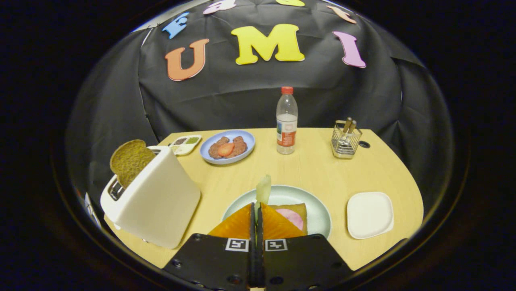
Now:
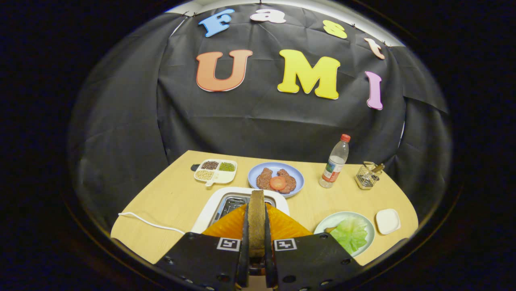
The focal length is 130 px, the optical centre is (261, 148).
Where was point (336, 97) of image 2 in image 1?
[302, 58]
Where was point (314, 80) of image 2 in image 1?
[271, 47]
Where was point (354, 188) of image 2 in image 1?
[326, 156]
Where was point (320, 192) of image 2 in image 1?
[275, 159]
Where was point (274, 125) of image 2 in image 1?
[239, 97]
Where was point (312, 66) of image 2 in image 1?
[266, 35]
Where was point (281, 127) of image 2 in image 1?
[246, 97]
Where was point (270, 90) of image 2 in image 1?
[230, 66]
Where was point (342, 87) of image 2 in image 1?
[308, 49]
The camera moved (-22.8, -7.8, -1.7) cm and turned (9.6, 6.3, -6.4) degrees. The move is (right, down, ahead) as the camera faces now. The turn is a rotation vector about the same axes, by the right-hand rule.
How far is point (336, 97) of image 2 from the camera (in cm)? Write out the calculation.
In image 1: (302, 58)
Lens distortion: too large to triangulate
Estimated depth ≈ 60.0 cm
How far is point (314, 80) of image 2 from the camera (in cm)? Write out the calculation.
In image 1: (271, 47)
Lens distortion: too large to triangulate
Estimated depth ≈ 57.2 cm
